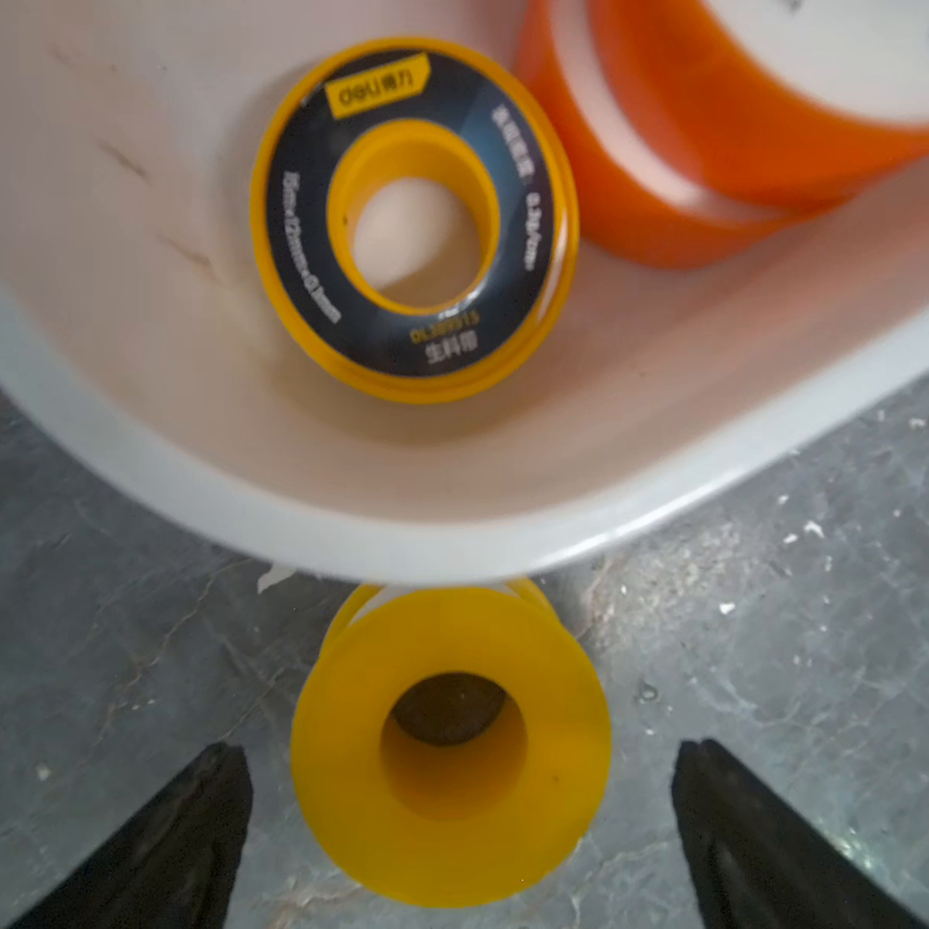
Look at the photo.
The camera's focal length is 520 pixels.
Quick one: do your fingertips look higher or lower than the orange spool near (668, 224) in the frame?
lower
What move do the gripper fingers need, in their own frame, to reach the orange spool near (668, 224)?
right by 1.4 inches, up by 3.3 inches and forward by 1.5 inches
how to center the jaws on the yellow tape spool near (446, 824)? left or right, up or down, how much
left by 0.1 inches and down by 0.3 inches
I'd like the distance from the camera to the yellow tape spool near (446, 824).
3.7 inches
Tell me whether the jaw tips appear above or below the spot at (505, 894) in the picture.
above
